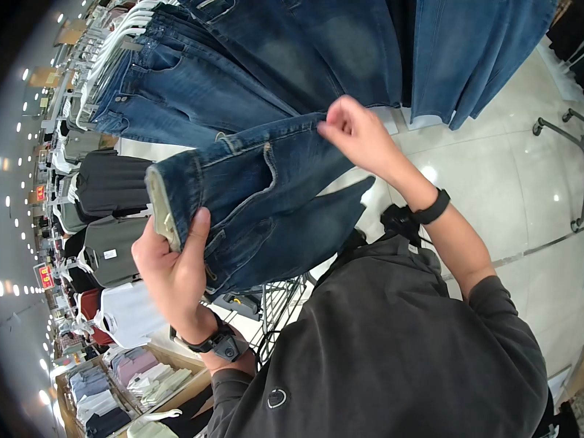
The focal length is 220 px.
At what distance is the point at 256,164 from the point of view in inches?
9.16

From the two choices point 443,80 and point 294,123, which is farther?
point 443,80

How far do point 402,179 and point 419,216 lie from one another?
2.57 inches

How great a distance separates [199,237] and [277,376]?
205 mm

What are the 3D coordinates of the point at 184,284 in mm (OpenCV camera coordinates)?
(-95, 55, 173)

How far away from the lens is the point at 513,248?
1002 mm

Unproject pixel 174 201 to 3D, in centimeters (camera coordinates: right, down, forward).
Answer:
(-8.6, -1.3, 14.8)

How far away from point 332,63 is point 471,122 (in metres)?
1.217

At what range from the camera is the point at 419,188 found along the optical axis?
0.841 feet

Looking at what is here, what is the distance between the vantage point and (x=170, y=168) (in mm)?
135

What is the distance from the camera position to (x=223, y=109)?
68.9 centimetres

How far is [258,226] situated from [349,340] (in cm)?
19.2

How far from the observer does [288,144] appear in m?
0.247

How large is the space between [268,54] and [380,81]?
391 millimetres

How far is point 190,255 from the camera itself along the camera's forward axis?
179 mm

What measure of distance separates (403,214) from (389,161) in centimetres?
8.9

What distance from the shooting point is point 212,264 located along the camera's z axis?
23.2cm

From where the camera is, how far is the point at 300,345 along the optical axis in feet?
0.967

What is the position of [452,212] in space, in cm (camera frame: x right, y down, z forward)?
(22.2, -1.1, 25.5)
